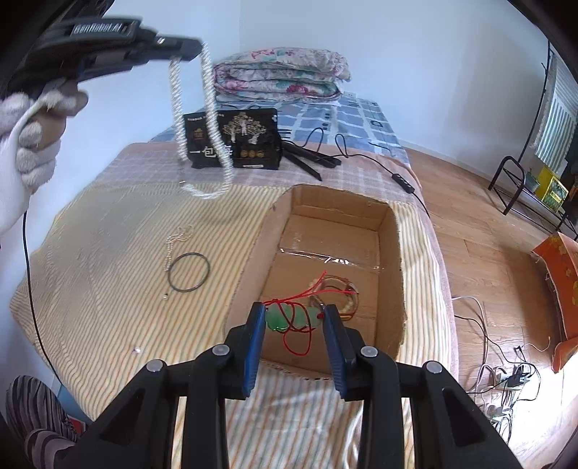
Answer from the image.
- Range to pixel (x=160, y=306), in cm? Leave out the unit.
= 27.0
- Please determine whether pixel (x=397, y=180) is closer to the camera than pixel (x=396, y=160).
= yes
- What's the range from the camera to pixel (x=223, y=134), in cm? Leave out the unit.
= 43.5
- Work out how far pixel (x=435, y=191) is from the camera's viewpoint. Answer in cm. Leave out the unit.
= 107.4
